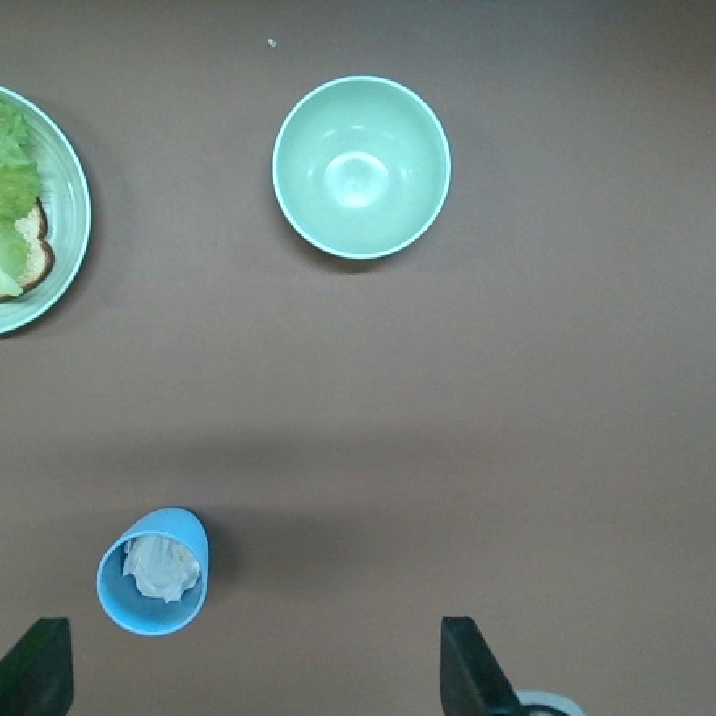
Measured against the claw, the green bowl near (362,152) lies right.
From the hand's current position, the outermost cup near (143,614) is to the left.
Only counting the approach direction, the outermost cup near (143,614) is forward of the fingertip plane by thirty centimetres.
